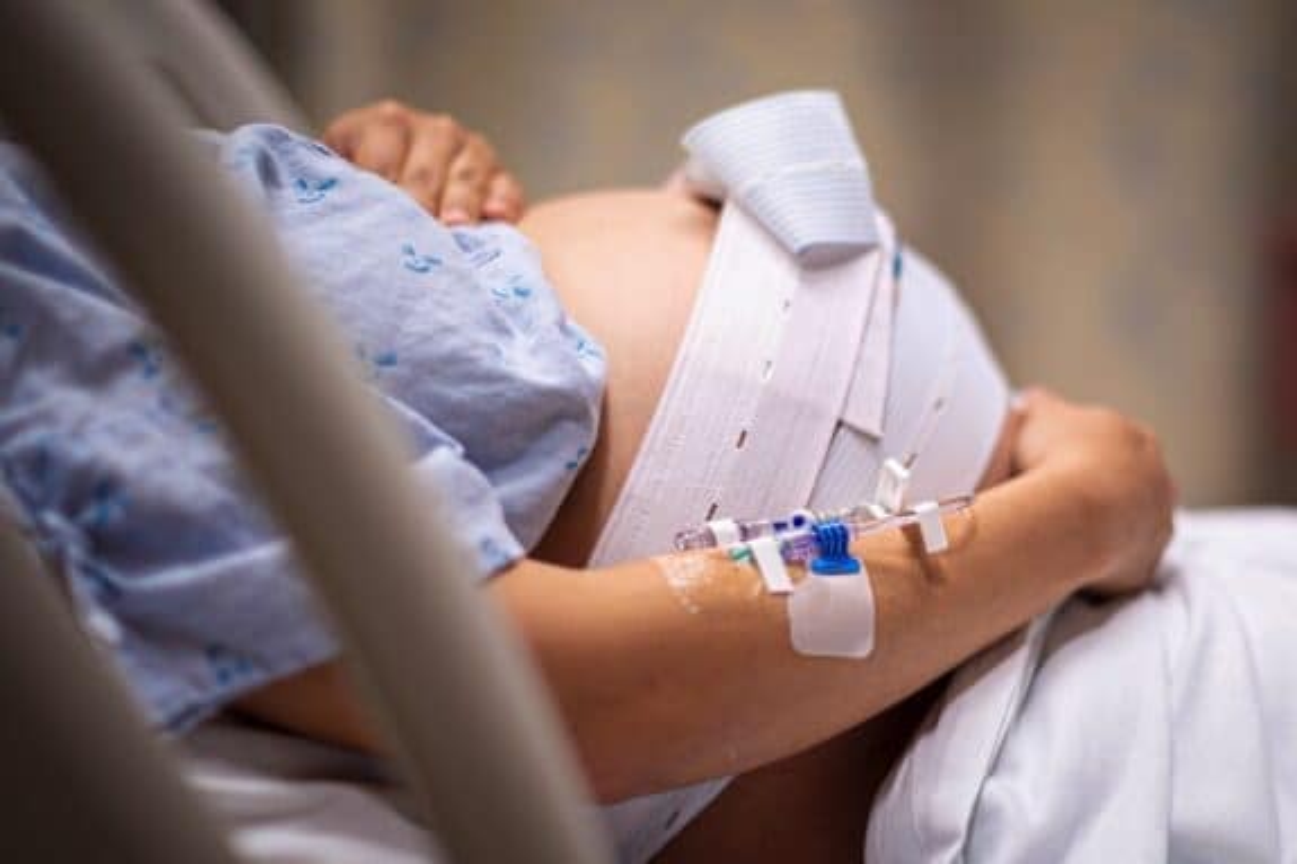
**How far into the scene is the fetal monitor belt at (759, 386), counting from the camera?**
35 inches

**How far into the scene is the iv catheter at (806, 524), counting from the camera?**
32 inches

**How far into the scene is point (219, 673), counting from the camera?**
28 inches

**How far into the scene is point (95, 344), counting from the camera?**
29 inches

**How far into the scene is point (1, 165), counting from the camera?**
31 inches

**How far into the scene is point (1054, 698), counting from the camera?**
35 inches

